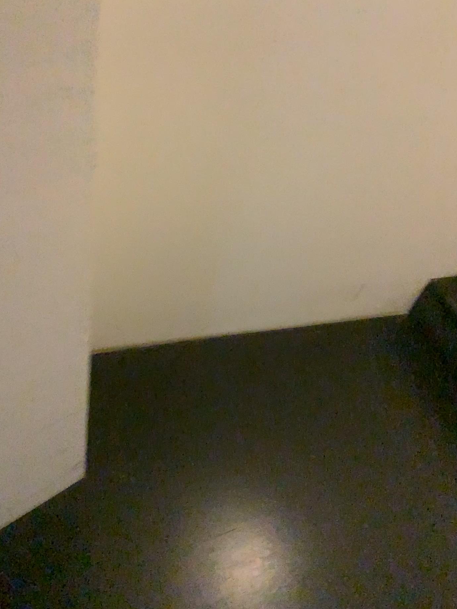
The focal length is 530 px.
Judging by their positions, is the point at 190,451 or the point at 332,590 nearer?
the point at 332,590

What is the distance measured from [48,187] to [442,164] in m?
1.11

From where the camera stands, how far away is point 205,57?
0.98 metres

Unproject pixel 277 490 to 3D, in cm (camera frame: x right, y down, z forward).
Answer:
(13, 48, 137)

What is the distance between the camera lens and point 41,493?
1.18 metres

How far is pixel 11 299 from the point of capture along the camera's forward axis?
2.38 feet

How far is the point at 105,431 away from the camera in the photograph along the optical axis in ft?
4.52

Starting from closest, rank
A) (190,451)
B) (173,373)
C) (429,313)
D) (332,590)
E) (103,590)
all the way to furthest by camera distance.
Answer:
(103,590)
(332,590)
(190,451)
(173,373)
(429,313)

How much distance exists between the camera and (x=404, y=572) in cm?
129

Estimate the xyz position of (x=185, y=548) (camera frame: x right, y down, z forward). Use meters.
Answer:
(-0.10, 0.56, 1.23)

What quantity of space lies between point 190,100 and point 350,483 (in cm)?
104

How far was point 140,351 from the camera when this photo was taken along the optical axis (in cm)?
157

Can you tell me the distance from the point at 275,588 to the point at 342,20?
1214 mm

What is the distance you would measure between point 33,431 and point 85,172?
557mm

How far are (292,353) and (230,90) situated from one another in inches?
35.3

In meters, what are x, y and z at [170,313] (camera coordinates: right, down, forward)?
(-0.17, 0.03, 1.53)

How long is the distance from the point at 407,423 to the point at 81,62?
137 centimetres

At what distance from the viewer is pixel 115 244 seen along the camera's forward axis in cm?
125

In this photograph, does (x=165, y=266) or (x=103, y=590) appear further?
(x=165, y=266)

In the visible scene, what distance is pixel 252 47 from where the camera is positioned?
100 cm

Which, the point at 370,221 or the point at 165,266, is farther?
the point at 370,221

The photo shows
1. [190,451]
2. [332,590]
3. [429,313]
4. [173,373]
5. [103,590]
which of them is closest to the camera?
[103,590]

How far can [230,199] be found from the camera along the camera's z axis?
127 cm
